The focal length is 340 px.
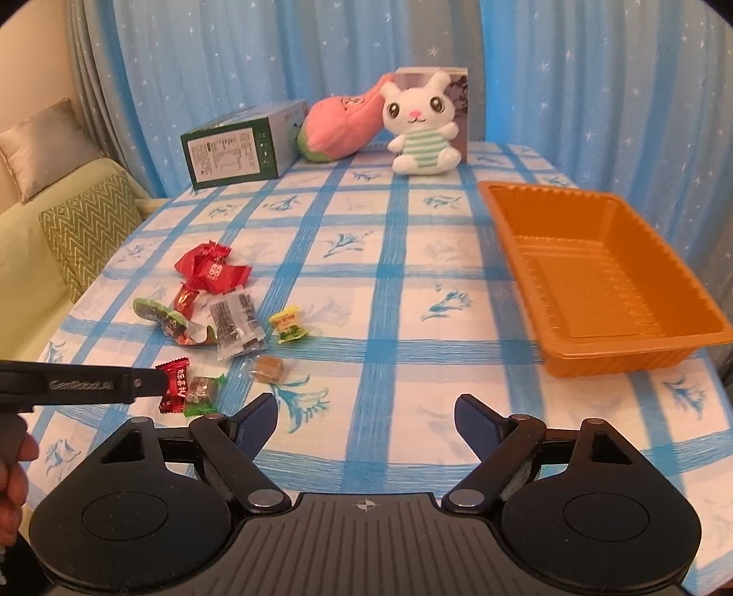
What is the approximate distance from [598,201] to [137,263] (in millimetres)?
654

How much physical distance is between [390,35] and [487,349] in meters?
0.815

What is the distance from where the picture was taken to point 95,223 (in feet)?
2.959

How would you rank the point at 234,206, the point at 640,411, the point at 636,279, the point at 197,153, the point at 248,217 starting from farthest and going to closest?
1. the point at 197,153
2. the point at 234,206
3. the point at 248,217
4. the point at 636,279
5. the point at 640,411

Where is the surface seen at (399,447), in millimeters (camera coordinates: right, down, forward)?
(23, 87, 220)

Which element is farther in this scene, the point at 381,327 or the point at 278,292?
the point at 278,292

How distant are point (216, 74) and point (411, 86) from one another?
717 millimetres

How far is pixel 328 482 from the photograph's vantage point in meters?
0.205

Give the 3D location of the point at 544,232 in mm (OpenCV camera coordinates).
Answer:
(225, -108, 382)

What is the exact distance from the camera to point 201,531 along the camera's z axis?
4.4cm

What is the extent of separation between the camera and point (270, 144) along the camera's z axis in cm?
54.8

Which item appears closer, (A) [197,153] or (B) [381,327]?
(B) [381,327]

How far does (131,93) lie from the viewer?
908 millimetres

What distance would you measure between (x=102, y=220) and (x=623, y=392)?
141.2 cm

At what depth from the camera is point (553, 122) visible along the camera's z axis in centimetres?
62.8

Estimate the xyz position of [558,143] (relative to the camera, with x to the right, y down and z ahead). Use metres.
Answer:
(0.464, -0.419, 0.652)

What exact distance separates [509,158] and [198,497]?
0.740 m

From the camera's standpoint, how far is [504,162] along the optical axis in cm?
59.1

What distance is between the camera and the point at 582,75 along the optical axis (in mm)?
508

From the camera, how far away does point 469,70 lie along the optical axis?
0.604 metres

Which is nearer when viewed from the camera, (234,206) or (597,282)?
(597,282)

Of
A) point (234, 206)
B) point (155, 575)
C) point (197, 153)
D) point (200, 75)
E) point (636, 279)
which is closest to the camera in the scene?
point (155, 575)

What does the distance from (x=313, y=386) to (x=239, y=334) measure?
8.1 centimetres
